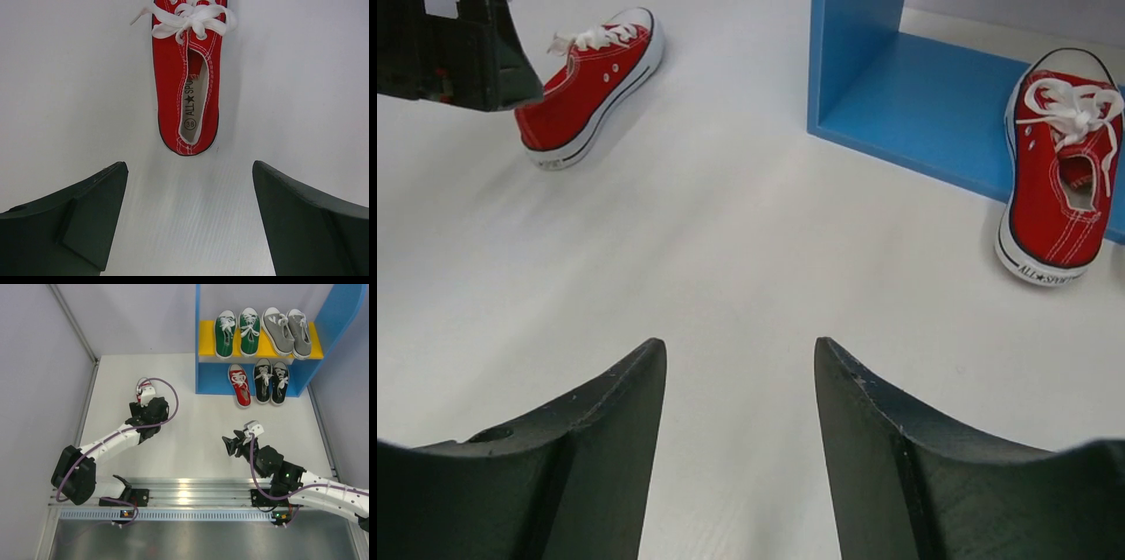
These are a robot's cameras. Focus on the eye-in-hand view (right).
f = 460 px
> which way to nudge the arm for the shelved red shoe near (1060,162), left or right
Right for the shelved red shoe near (1060,162).
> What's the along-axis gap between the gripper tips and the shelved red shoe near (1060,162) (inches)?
8.2 in forward.
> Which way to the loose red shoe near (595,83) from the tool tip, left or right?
Left, that's it.
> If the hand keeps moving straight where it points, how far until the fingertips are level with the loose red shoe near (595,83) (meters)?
Still 0.368 m.
